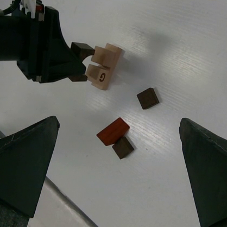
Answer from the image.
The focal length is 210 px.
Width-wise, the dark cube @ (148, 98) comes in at 32 mm.
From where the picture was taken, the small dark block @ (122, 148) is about 395 mm away.
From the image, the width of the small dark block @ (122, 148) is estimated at 33 mm.
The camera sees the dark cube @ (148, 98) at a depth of 376 mm.
